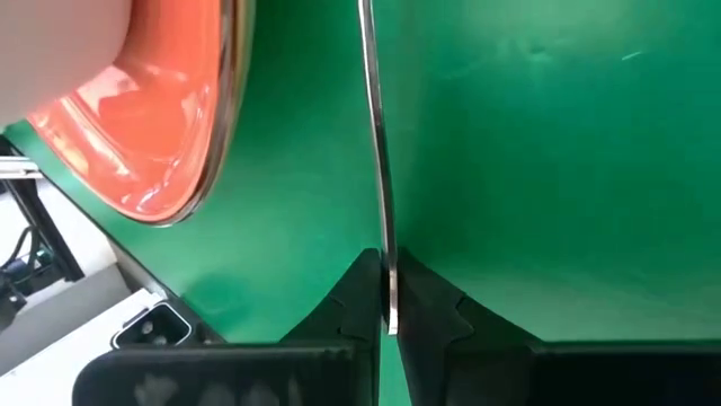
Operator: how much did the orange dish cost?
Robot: Can't tell the price of it from a photo.
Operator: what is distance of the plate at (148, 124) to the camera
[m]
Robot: 0.132
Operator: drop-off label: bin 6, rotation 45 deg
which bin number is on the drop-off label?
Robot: bin 6
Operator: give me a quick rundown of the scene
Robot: A black two-finger gripper is over a green surface, lined up with a thin metal strip or handle. A shiny orange dish with a white item over it is at the upper left. Past the table edge at lower left there's some white and grey equipment, a dark cable and a phone-like black device.
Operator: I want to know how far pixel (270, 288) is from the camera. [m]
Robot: 0.181
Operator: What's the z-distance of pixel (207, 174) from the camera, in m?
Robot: 0.097
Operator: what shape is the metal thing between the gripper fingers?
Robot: long, thin and slightly curved
